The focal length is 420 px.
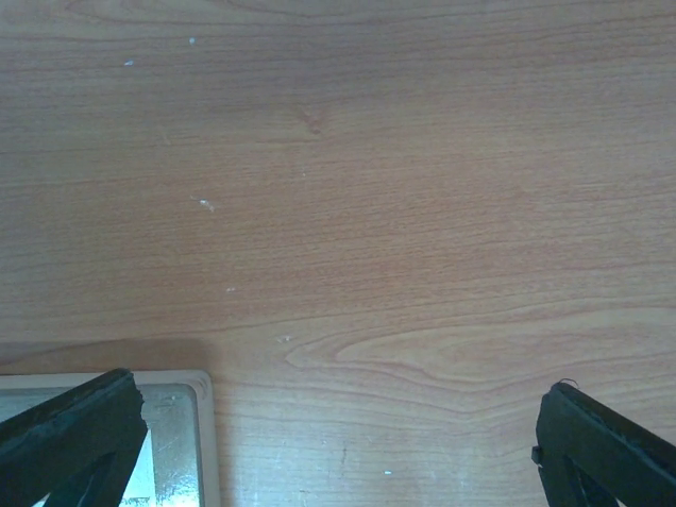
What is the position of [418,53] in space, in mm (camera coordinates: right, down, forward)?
(41, -101, 210)

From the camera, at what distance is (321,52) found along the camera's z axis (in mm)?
212

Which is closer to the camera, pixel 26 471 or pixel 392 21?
pixel 26 471

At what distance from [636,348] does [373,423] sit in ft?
0.46

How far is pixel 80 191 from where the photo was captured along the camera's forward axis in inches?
8.69

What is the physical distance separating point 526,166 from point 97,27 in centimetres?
23.5

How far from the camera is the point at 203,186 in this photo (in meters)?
0.22

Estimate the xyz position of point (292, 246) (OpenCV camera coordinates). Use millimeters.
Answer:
(-23, -4, 217)

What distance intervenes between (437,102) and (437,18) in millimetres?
42

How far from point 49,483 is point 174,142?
0.18 meters

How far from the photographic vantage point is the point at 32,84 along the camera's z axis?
219mm

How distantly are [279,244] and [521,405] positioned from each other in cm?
15.1

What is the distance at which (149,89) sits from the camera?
217mm

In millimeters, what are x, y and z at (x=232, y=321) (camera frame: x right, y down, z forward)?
(-56, 36, 220)

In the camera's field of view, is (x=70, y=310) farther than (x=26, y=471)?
Yes

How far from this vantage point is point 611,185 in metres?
0.21

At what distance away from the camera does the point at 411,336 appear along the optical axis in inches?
8.50

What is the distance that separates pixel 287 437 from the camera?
0.22 m

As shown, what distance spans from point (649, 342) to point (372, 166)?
168 millimetres

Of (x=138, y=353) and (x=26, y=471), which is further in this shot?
(x=138, y=353)

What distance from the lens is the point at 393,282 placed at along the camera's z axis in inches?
8.47
